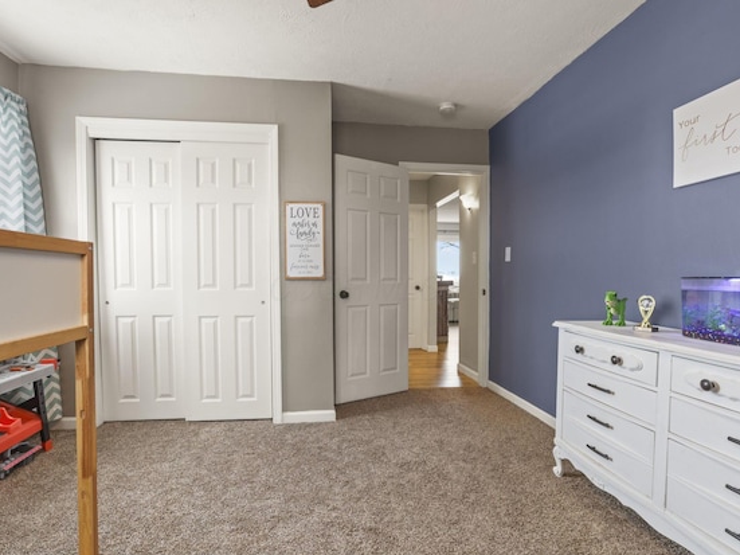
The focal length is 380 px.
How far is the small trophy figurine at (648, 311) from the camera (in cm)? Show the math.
Endpoints: (648, 294), (647, 332)
True size ~ 17.0 cm
Size in the image = sqrt((648 - 647)**2 + (332 - 294)**2) = 38 px
Depth = focal length * true size / size in the image = 380 * 17.0 / 38 = 170.0 cm
